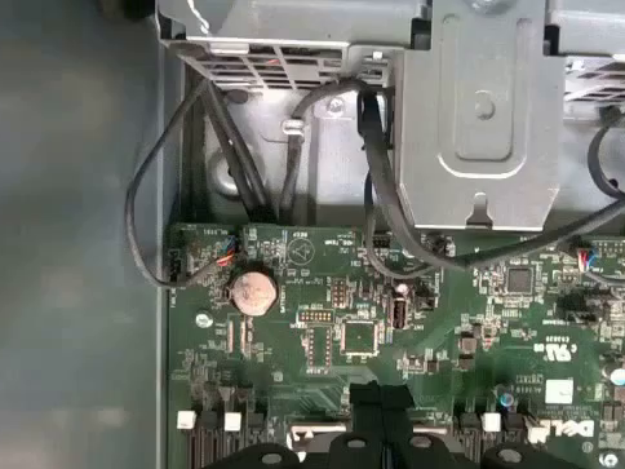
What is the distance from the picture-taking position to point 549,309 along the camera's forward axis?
23.8 centimetres

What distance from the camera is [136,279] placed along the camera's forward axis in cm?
21.5

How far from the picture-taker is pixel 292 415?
245 millimetres

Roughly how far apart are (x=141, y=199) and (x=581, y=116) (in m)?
0.211

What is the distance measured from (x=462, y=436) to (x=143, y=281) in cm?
16.2

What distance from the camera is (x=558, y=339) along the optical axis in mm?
240

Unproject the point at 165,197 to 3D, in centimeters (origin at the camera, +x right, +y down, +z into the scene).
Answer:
(-6.6, -1.7, 23.7)

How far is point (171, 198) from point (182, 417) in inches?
3.97

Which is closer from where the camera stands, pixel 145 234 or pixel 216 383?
pixel 145 234

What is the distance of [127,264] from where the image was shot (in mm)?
206

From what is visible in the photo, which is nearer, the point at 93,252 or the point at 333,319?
the point at 93,252

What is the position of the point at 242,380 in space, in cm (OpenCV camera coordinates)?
(-3.2, 6.8, 24.4)

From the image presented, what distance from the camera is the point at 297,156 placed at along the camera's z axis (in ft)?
0.813

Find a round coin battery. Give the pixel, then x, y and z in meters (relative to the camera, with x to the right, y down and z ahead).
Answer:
[252,290], at (-0.026, 0.025, 0.233)

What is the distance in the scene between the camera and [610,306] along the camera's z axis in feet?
0.777

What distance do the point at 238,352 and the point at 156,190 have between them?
0.270 ft

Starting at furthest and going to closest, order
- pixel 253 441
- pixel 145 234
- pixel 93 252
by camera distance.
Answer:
pixel 253 441
pixel 145 234
pixel 93 252

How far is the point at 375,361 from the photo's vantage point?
0.797ft
